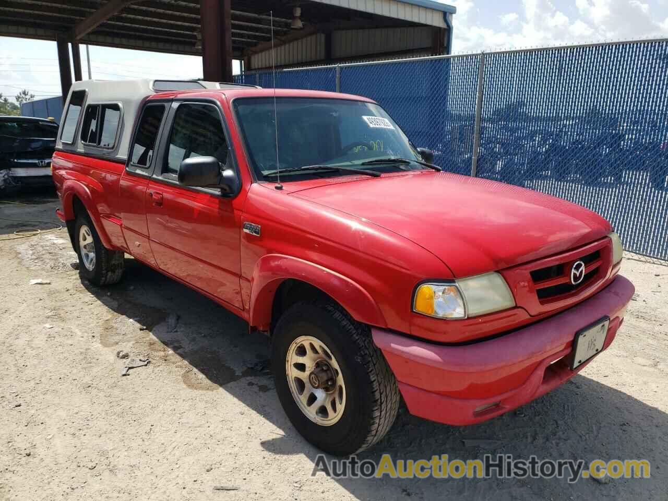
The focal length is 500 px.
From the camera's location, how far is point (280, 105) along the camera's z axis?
339 centimetres

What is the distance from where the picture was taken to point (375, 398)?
7.67 ft

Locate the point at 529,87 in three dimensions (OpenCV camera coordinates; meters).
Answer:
(2.72, -2.26, 6.95)

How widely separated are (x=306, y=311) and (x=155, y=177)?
188cm

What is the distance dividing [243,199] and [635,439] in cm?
263

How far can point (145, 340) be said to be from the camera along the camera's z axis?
4059 mm

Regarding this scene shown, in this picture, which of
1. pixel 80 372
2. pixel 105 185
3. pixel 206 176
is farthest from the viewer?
pixel 105 185

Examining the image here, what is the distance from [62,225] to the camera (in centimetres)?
809

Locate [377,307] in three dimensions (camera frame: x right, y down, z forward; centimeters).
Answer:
(19, 25, 222)

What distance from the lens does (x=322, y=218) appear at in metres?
2.49

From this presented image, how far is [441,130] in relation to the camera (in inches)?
322

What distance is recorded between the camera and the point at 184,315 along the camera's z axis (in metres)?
4.56

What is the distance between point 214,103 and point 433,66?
585 cm

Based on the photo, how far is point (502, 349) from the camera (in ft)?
7.00

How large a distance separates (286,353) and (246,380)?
2.76 ft

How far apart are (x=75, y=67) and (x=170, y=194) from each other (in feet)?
58.9

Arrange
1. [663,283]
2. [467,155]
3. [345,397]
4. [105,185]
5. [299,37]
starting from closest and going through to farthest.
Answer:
[345,397] < [105,185] < [663,283] < [467,155] < [299,37]

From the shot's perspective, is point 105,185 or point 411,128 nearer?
point 105,185

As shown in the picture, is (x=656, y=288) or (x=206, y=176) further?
(x=656, y=288)

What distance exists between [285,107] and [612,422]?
113 inches

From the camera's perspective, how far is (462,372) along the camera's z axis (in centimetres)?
206

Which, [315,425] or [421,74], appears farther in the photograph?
[421,74]

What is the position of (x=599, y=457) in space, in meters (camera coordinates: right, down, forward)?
(1.43, 1.12, 2.70)
